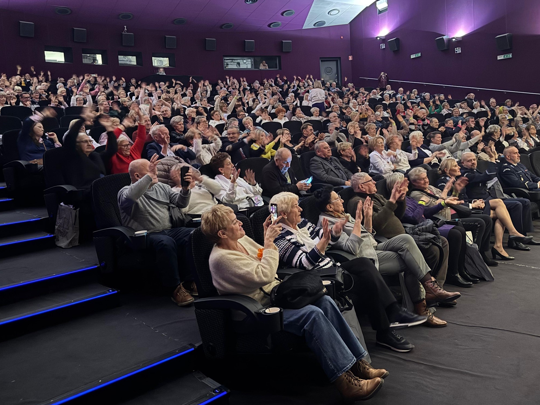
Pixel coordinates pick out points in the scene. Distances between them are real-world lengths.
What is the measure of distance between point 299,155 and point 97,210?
241 centimetres

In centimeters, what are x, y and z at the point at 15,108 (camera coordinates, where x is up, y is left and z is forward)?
(97, 262, 485)

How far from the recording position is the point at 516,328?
240 centimetres

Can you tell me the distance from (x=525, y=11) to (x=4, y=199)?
10.1m

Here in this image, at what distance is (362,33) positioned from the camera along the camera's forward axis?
1444cm

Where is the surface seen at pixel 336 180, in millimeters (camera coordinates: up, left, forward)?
(181, -544, 3829)

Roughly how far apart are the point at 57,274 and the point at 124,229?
40 centimetres

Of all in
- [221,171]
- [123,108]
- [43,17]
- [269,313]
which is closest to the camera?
[269,313]

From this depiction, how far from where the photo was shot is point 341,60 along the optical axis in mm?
15073

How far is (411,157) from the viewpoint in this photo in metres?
4.73

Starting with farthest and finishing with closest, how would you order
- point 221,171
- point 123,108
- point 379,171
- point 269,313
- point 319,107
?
point 319,107 → point 123,108 → point 379,171 → point 221,171 → point 269,313

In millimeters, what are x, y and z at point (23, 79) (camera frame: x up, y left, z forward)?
(2375, 4767, 9103)

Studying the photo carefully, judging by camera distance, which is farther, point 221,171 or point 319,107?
point 319,107

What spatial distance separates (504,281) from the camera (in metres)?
3.14

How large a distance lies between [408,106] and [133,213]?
753 cm

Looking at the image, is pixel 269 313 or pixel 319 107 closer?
pixel 269 313

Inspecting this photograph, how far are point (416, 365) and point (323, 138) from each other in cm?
315

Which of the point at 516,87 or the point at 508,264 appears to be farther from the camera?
the point at 516,87

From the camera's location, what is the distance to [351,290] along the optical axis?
230cm

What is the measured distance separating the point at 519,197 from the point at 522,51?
678 centimetres

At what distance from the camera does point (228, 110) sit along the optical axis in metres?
7.05

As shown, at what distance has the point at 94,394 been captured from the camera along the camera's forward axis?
1.67 meters

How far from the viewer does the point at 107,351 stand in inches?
75.6
